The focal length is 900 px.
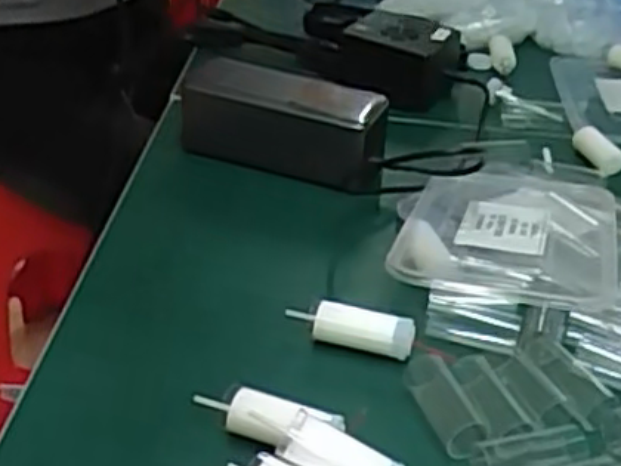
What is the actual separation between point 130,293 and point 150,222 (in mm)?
77

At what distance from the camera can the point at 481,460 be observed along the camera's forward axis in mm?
382

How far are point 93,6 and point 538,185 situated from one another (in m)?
0.580

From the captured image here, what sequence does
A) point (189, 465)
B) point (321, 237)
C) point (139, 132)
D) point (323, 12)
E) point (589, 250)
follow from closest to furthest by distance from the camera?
point (189, 465) → point (589, 250) → point (321, 237) → point (323, 12) → point (139, 132)

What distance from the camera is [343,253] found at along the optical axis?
0.535 m

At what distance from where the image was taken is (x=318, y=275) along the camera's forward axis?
518 millimetres

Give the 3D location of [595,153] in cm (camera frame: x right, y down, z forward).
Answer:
(20.9, -5.9, 65.0)

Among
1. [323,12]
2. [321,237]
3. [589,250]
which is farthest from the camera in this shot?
[323,12]

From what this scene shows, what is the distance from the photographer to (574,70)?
32.57 inches

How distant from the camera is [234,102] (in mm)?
589

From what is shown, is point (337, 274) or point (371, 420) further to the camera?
point (337, 274)

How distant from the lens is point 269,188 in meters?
0.597

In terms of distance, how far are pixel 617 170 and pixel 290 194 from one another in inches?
9.41

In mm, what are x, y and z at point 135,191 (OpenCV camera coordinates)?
(-112, -26, 597)

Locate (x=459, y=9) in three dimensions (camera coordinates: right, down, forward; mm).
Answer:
(137, -206, 832)

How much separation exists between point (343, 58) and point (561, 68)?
0.773 ft

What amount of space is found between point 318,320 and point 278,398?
0.071 metres

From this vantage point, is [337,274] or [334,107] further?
[334,107]

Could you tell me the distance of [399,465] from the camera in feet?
1.200

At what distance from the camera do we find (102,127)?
99.8 centimetres

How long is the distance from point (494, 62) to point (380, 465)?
51.1cm

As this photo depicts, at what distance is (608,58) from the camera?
0.813 metres

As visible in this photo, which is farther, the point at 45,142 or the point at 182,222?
the point at 45,142
